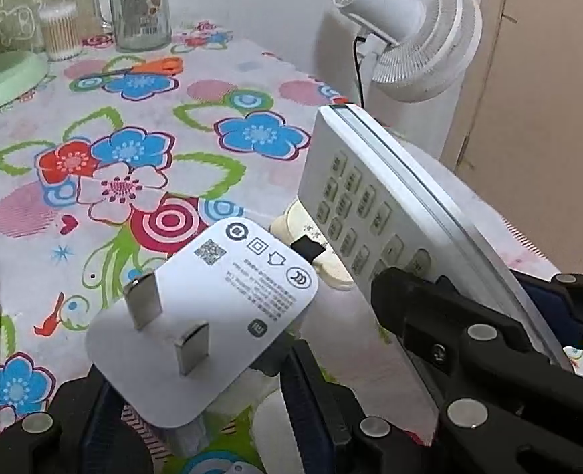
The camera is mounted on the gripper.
- Which is further into the scene, the floral tablecloth table at x=132, y=121 or pixel x=463, y=144?
= pixel x=463, y=144
- I want to know how far pixel x=389, y=75 is from the camera. Answer in centimeters.
= 72.7
- Please determine how far apart the floral tablecloth table at x=132, y=121 and pixel x=463, y=144 are. Answer in centimeters.
= 121.0
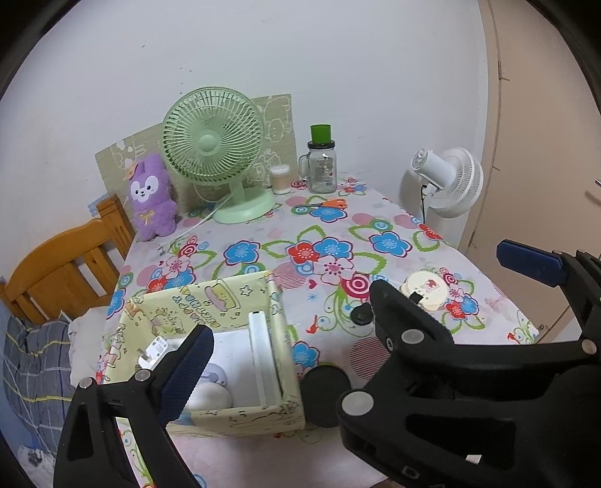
- Which is further into the scene, the purple plush at x=150, y=195 or the green desk fan at x=212, y=150?
= purple plush
- I want to know how far the green lid at x=320, y=134 is from the camera. Answer in centimeters.
= 51.4
- Please determine how far apart the green desk fan at x=212, y=150 and the white plug at x=154, y=349 are. Answer in centimeters.
= 35.4
